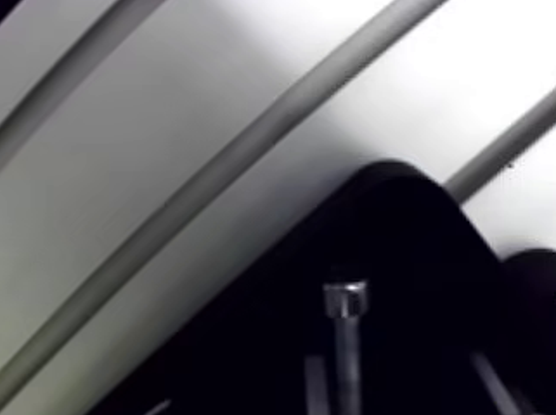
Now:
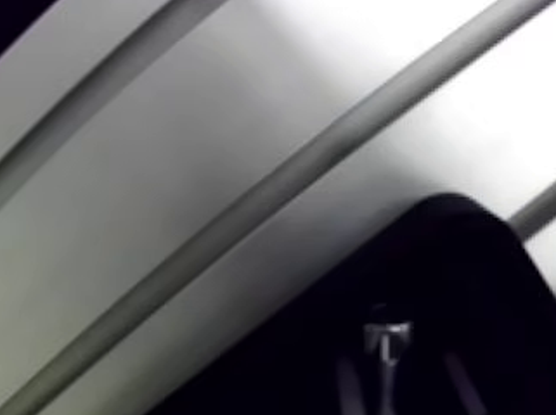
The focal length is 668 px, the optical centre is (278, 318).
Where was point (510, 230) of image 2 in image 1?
[446, 195]
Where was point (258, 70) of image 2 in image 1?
[204, 57]
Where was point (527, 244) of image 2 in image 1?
[464, 206]
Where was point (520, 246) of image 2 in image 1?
[458, 209]
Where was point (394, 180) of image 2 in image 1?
[335, 151]
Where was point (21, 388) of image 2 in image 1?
[6, 365]
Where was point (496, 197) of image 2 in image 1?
[433, 162]
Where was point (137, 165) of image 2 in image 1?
[99, 151]
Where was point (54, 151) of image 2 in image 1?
[23, 143]
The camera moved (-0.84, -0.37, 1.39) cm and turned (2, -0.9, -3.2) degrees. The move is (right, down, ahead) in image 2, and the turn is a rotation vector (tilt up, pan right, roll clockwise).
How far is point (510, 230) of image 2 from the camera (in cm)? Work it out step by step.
In image 1: (446, 195)
Lens distortion: too large to triangulate
Depth by eye ≈ 16.2 cm
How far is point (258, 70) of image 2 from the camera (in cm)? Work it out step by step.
In image 1: (204, 57)
Lens distortion: too large to triangulate
Depth by eye ≈ 15.4 cm
